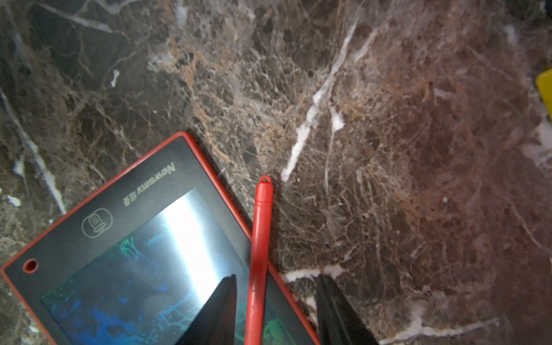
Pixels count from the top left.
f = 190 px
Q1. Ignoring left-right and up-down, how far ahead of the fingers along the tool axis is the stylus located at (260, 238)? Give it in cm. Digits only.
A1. 1.7

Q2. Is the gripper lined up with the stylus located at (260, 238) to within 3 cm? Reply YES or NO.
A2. YES

